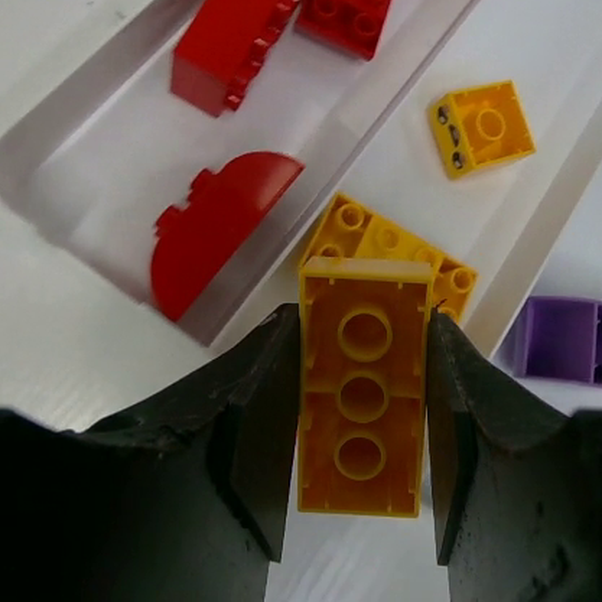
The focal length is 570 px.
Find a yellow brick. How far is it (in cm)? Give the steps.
Position in the image: (478, 124)
Edge pixels: (436, 141), (523, 113)
Size in pixels = sqrt((523 - 436)**2 + (141 - 113)**2) = 91 px
Real size ~ 3.6 cm
Distance from the camera = focal length * real size / size in pixels = 570 * 3.6 / 91 = 22.5 cm
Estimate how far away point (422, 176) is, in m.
0.23
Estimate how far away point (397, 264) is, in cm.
14.1
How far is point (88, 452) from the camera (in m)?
0.04
